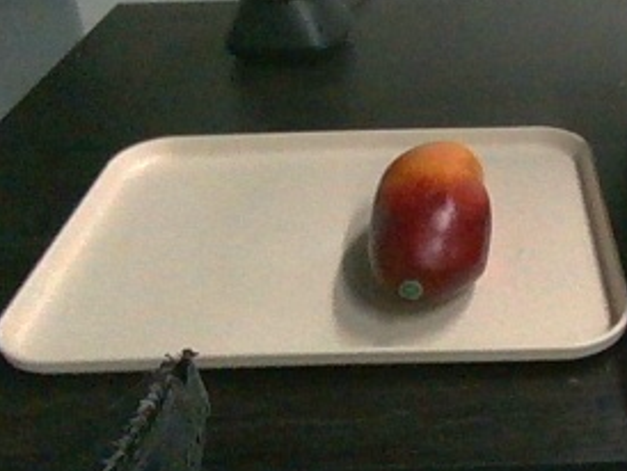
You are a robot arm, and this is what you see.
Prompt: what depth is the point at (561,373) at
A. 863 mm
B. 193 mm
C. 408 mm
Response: C

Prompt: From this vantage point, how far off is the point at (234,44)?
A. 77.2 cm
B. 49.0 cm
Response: A

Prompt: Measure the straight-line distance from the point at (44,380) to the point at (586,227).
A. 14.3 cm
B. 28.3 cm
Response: B

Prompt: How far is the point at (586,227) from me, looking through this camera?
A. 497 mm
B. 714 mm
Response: A

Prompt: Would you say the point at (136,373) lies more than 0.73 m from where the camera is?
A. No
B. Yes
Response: A

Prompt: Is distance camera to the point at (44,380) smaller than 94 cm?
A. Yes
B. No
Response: A

